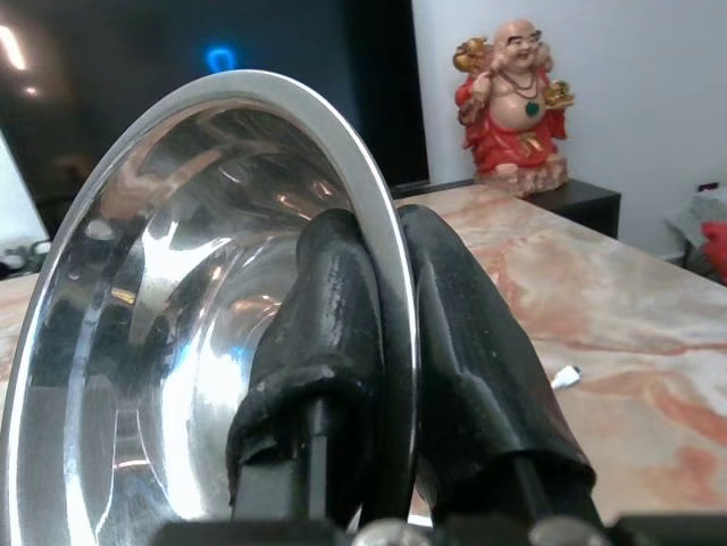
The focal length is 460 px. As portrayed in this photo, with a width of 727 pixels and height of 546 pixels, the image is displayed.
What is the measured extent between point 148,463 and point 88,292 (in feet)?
0.205

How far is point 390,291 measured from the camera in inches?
2.66

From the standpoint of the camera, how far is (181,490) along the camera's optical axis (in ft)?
0.497

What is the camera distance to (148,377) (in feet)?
0.548

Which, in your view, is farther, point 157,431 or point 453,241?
point 157,431

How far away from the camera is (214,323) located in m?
0.163

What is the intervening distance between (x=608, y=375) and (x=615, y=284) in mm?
154

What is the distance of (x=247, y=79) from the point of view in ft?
0.335

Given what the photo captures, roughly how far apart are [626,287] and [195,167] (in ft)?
1.445

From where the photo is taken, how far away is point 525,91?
1.284 meters

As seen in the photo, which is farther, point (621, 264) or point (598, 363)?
point (621, 264)

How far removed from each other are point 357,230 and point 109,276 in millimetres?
124

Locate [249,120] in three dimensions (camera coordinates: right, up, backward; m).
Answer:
(-0.028, 0.036, -0.115)

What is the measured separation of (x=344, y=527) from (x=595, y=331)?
384 millimetres

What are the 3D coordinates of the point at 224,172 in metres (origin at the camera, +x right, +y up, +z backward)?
(-0.042, 0.029, -0.143)

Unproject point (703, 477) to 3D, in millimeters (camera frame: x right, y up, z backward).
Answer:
(186, -114, -253)

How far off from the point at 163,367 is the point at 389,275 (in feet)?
0.422

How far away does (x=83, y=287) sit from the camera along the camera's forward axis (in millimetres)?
162

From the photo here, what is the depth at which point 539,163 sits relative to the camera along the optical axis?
1357 mm

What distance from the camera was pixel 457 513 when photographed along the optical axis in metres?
0.066

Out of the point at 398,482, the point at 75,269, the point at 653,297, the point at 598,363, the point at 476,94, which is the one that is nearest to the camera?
the point at 398,482

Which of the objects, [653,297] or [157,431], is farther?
[653,297]

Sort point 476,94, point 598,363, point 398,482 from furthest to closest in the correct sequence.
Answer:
point 476,94 → point 598,363 → point 398,482
